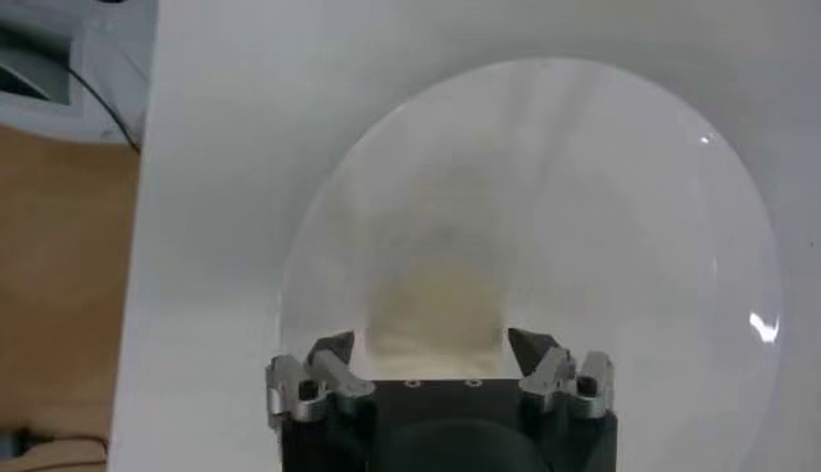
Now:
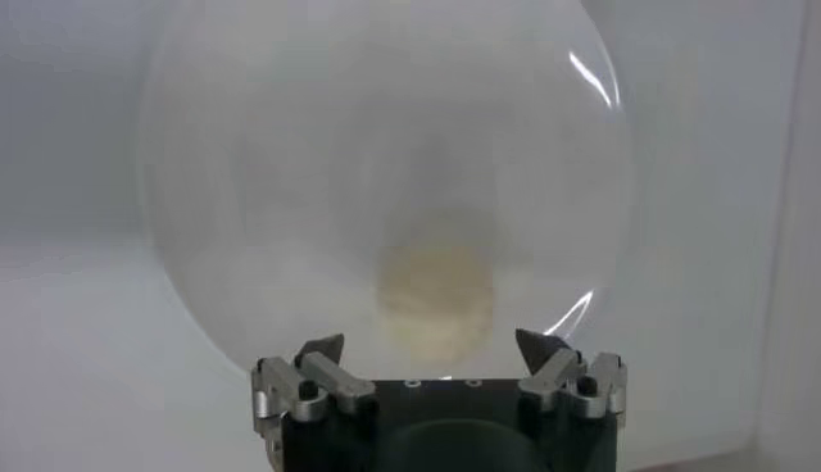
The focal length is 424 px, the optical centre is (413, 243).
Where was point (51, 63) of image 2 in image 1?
[212, 194]
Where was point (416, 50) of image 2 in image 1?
[562, 198]
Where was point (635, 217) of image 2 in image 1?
[773, 381]
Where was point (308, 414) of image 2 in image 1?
on the gripper
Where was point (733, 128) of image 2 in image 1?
out of view
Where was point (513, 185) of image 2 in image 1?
[645, 341]
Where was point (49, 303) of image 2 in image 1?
[171, 423]
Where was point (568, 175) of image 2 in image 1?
[706, 335]
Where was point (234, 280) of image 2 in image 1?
hidden
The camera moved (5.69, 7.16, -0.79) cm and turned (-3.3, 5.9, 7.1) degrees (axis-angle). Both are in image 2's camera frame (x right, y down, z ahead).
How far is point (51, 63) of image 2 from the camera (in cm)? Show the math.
In image 1: (212, 194)
Lens distortion: small
Without the rotation = (212, 194) rotated by (3.3, -5.9, -7.1) degrees = (148, 195)
Shift in y = 195 − 63 = 132 px
Pixels from centre = 195 − 243 = -48 px
Depth = (focal length × move down − pixels from centre × move ahead) / shift = (424 × 7.16 − (-48) × (-0.79)) / 132 = (3035.84 − 37.92) / 132 = 2997.92 / 132 = 22.7 cm
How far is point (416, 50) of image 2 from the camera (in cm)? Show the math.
In image 1: (562, 198)
Lens distortion: small
Without the rotation = (562, 198) rotated by (3.3, -5.9, -7.1) degrees = (508, 160)
Shift in y = 160 − 50 = 110 px
Pixels from centre = 160 − 243 = -83 px
Depth = (focal length × move down − pixels from centre × move ahead) / shift = (424 × 7.16 − (-83) × (-0.79)) / 110 = (3035.84 − 65.57) / 110 = 2970.27 / 110 = 27.0 cm
